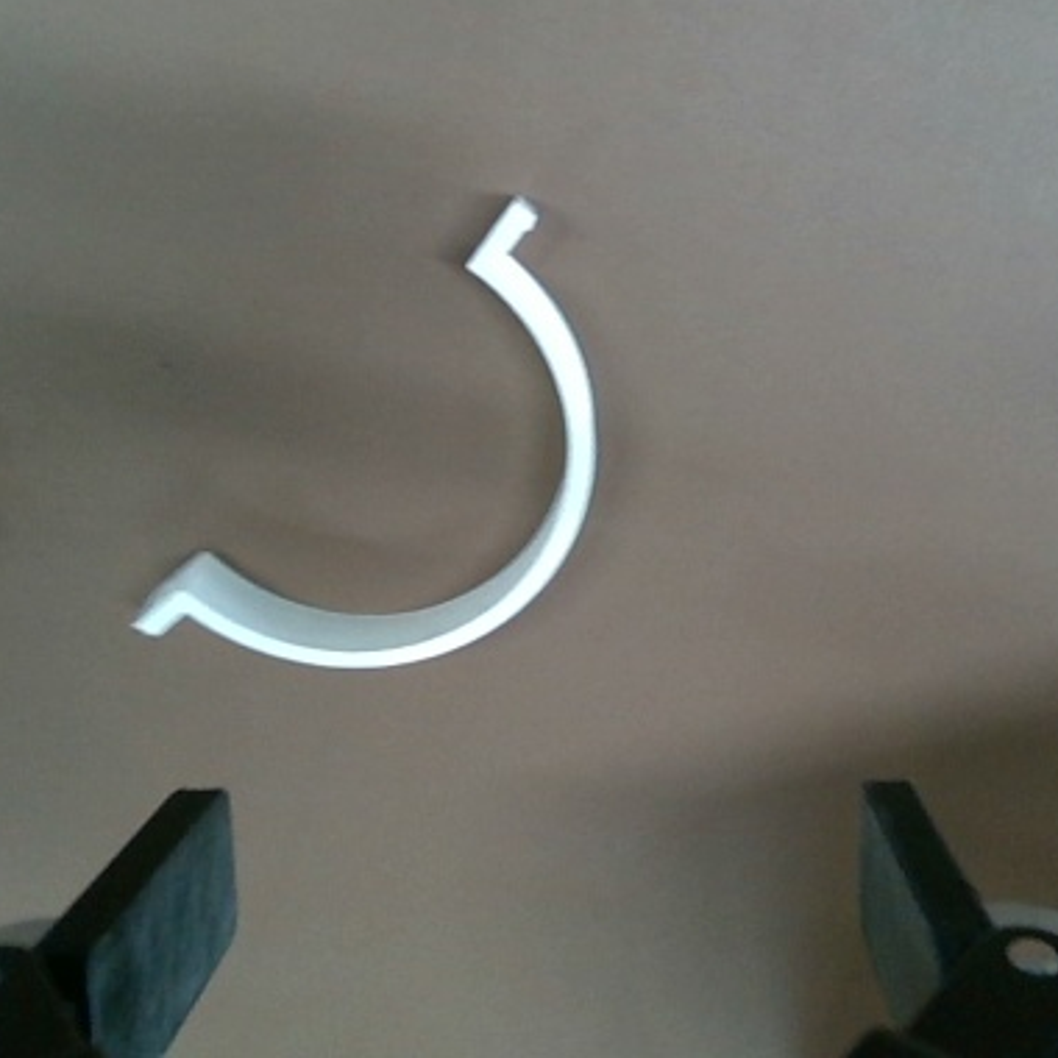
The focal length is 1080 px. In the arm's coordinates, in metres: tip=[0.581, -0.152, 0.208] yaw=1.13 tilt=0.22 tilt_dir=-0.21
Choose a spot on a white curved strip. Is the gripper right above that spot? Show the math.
White curved strip: pixel (552, 555)
Spot straight below the gripper: (554, 397)
Gap right in the picture: about -0.003 m
Gap up in the picture: about -0.051 m
Picture right, in the arm's axes = (cos(yaw), sin(yaw)) = (cos(1.13), sin(1.13)) = (0.427, 0.904)
Picture up, in the arm's axes = (-sin(yaw), cos(yaw)) = (-0.904, 0.427)
Move = gap right * picture right + gap up * picture up = -0.003 * (0.427, 0.904) + (-0.051) * (-0.904, 0.427) = (0.045, -0.024) m
Target = tip + move = (0.581, -0.152) + (0.045, -0.024) = (0.626, -0.176) m
Length of the move = sqrt(0.045^2 + (-0.024)^2) = 0.051 m
Lined up (within 0.02 m)? 0.051 >= 0.02, so no
